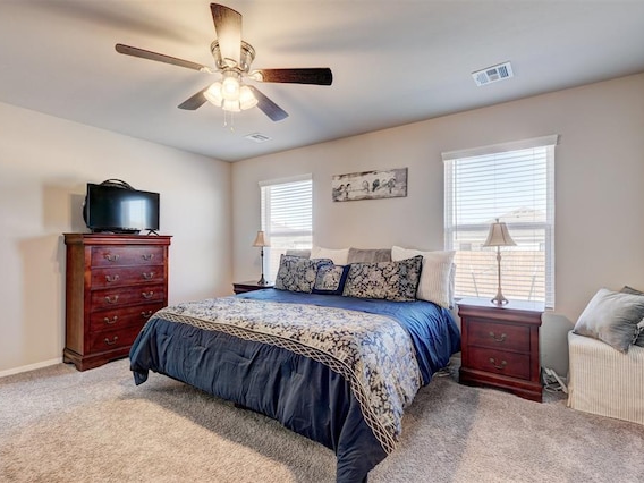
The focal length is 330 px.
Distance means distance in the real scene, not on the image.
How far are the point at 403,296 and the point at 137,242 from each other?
275 cm

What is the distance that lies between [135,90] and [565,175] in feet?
12.2

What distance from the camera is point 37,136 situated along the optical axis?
3.18 metres

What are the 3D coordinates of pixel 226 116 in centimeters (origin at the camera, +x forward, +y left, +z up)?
(337, 98, 127)

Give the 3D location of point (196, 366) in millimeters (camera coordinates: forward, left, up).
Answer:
(2274, 865, -862)

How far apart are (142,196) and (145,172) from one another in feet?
1.58

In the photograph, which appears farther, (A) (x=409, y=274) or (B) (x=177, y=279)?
(B) (x=177, y=279)

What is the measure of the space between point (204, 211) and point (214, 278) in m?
1.01

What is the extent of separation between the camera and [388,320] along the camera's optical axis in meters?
2.19

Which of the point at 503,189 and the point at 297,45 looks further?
the point at 503,189

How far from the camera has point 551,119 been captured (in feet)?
9.77

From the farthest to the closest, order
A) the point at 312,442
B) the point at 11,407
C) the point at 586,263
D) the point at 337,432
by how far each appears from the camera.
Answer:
the point at 586,263 → the point at 11,407 → the point at 312,442 → the point at 337,432

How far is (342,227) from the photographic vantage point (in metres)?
4.16

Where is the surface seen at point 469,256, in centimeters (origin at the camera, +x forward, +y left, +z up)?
(338, -147, -15)

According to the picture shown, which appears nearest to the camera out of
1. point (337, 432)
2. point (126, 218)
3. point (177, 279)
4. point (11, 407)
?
point (337, 432)

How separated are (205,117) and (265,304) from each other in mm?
2049

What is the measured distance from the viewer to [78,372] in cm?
305

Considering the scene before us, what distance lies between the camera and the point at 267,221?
4.91 metres

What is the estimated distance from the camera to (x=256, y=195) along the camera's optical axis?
496cm

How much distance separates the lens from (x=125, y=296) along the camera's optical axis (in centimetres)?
341

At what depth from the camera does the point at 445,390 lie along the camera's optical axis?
8.87 feet

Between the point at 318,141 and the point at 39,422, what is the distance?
12.2 feet

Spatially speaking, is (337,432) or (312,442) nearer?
(337,432)
